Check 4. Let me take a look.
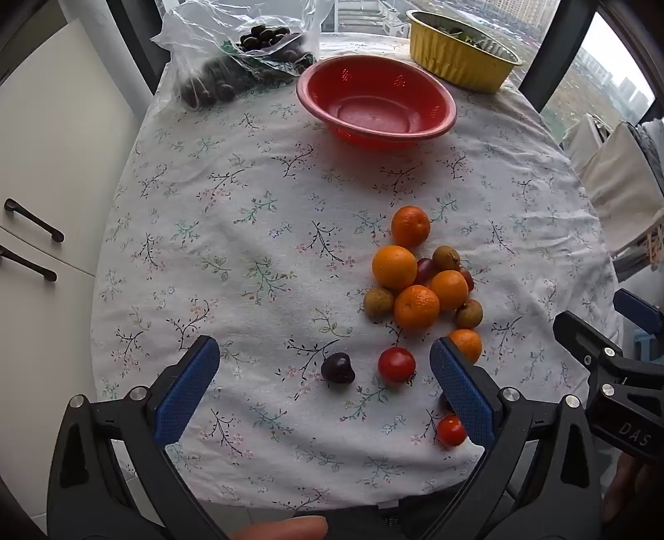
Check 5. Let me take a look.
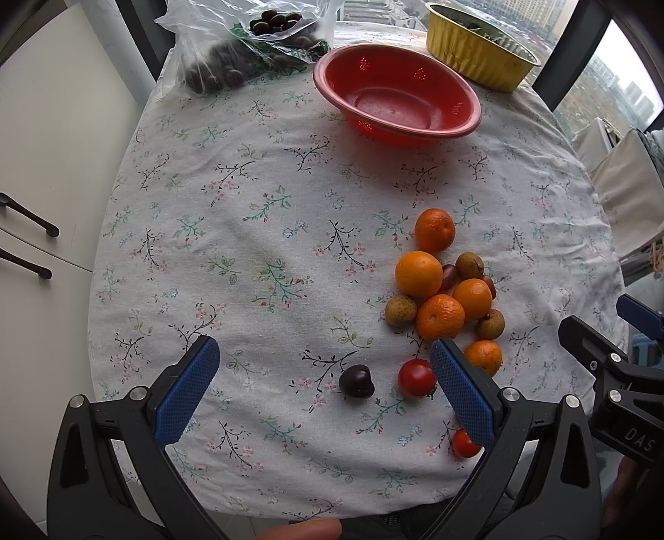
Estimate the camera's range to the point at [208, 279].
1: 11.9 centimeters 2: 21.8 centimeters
2
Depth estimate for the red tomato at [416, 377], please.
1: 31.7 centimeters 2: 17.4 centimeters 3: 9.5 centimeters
2
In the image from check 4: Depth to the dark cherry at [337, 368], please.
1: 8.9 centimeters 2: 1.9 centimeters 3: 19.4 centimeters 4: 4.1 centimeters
3
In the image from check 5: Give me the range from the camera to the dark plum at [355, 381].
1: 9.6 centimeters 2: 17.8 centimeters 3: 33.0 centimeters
2
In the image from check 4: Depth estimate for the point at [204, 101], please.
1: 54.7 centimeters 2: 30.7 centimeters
2
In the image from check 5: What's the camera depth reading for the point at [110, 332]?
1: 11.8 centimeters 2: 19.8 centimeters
2
